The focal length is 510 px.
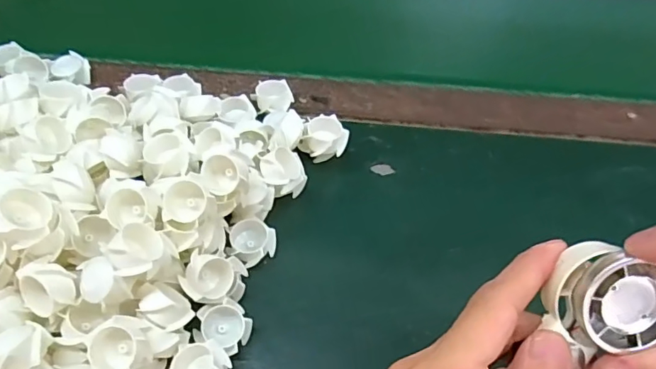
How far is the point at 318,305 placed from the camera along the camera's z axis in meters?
0.320

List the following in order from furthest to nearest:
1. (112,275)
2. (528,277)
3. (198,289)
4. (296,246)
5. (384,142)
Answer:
1. (384,142)
2. (296,246)
3. (198,289)
4. (112,275)
5. (528,277)

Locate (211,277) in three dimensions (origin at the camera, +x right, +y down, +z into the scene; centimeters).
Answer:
(-7.1, 5.6, 30.6)

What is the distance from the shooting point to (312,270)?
33.5cm

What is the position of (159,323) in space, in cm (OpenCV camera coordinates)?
(-9.2, 7.6, 27.1)

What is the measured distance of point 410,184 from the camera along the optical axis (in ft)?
1.215

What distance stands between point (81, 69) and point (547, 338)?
0.388 m

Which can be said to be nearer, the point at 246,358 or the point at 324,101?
the point at 246,358

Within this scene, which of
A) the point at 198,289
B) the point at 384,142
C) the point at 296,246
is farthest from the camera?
the point at 384,142

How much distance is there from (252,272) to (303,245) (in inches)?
1.58

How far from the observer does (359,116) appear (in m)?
0.407

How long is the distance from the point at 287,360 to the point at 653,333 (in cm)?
19.1

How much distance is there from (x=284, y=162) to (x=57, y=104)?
0.156 meters

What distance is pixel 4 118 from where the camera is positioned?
1.057 feet

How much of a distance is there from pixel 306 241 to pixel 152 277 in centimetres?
10.9

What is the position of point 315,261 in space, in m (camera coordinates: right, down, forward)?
(-0.009, 0.052, 0.339)

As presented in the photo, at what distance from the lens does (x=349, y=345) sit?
0.994 feet

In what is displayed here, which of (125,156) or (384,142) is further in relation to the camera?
(384,142)

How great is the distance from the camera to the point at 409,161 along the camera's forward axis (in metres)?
0.379

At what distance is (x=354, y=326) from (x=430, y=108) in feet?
0.643

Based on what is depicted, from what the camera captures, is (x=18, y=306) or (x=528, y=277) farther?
(x=18, y=306)

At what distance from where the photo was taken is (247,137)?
1.178 feet

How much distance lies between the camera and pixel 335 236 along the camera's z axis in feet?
1.150
